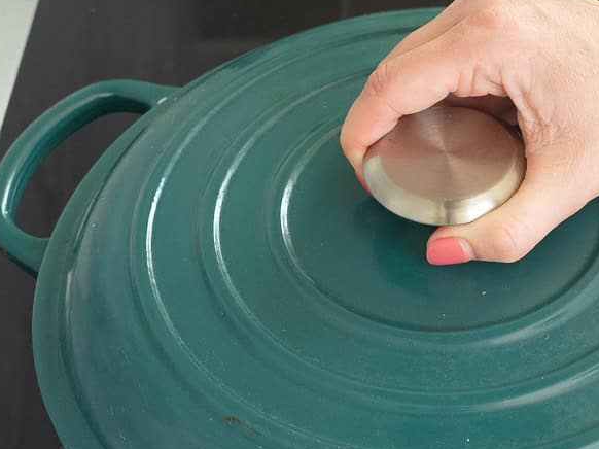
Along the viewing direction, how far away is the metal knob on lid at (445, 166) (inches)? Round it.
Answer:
20 inches
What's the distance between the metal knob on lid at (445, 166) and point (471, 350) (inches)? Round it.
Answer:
3 inches
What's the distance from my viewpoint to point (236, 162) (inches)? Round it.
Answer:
21 inches
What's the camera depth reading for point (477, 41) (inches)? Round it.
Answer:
20 inches
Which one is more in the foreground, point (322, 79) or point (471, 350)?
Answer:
point (471, 350)
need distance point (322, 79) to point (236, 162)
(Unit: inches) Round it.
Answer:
2 inches
